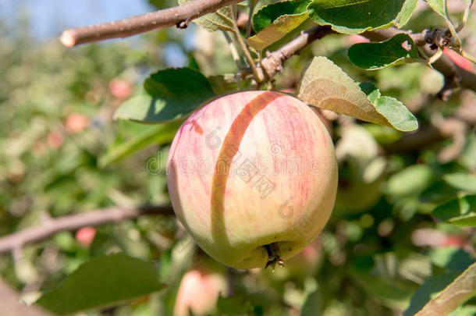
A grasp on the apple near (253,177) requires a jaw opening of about 3 inches.
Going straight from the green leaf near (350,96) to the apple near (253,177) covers 2 inches.
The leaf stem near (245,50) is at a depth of 11 inches.
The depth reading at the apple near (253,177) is 10 inches.
